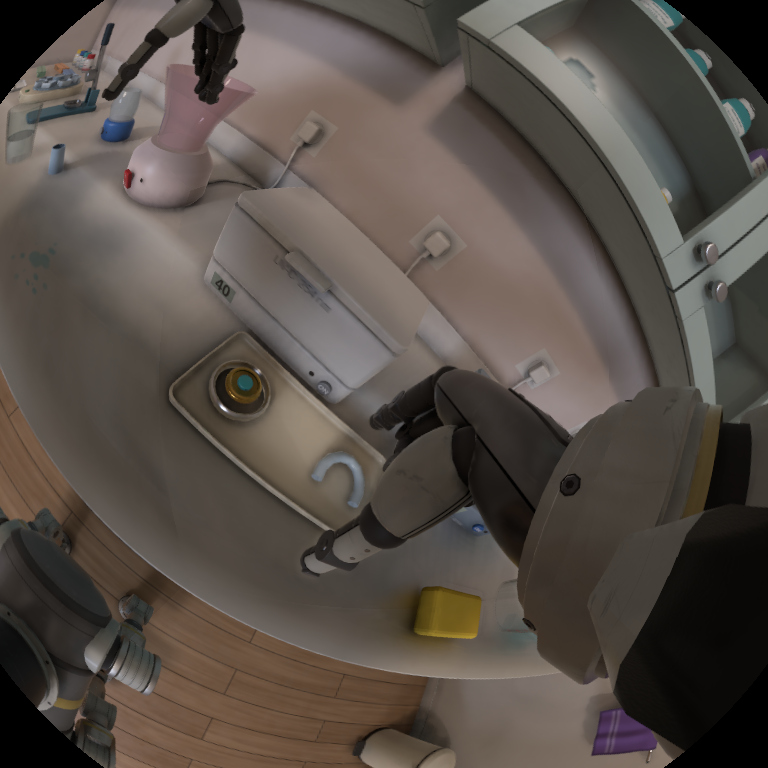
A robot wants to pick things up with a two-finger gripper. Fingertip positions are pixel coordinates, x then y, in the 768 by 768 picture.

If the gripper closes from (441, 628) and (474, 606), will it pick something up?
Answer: No

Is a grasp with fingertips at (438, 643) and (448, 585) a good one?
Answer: Yes

